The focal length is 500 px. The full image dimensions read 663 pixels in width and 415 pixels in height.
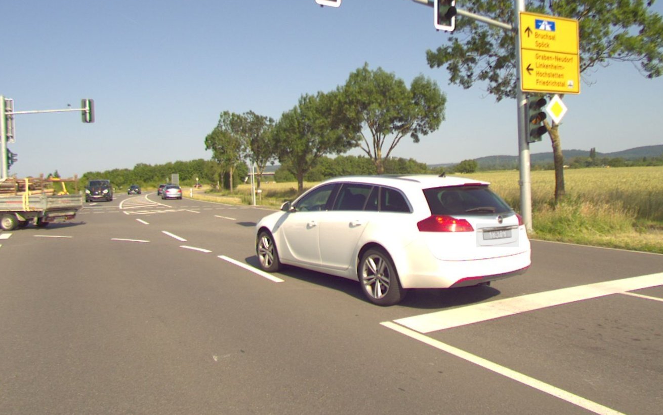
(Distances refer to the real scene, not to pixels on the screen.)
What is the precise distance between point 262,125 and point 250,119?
2.60m

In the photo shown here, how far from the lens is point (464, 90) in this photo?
24912 mm

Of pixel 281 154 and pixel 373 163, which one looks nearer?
pixel 373 163

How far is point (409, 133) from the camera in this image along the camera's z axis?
37938 millimetres

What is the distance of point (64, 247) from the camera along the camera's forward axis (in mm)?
12032

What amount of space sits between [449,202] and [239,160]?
70731mm

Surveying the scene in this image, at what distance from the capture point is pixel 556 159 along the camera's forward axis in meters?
22.0

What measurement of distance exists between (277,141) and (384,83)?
20.0 m

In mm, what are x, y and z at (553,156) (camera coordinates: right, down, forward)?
(9781, -2199, 22011)

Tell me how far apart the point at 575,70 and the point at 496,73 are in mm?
9418

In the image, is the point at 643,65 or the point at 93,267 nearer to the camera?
the point at 93,267

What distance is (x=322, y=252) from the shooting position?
6.66m

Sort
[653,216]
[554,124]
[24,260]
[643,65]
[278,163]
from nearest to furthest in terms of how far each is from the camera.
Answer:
[24,260]
[554,124]
[653,216]
[643,65]
[278,163]

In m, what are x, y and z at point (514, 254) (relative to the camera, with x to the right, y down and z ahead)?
(1.75, 0.43, 4.81)

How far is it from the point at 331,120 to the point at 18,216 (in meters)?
24.2

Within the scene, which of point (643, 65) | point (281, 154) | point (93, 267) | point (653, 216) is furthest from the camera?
point (281, 154)

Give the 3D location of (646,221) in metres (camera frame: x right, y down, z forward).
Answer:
(10.93, 0.45, 17.42)

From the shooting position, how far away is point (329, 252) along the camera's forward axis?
6.54 metres

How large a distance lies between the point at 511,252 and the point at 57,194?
48.7 ft

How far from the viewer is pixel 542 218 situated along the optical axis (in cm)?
503

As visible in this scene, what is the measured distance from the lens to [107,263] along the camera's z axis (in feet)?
30.4

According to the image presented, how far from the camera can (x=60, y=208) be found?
1561cm

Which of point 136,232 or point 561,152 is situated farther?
point 561,152
